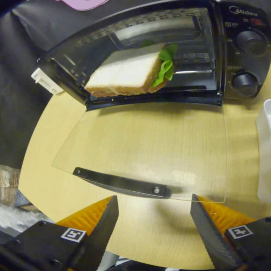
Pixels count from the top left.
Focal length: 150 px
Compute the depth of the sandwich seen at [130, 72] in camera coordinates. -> 17.4 cm
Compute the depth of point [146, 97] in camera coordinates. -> 24.8 cm
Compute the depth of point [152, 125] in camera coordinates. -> 25.6 cm
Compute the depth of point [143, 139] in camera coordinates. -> 25.4 cm
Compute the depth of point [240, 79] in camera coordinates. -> 13.6 cm
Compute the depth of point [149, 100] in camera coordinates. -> 24.5 cm
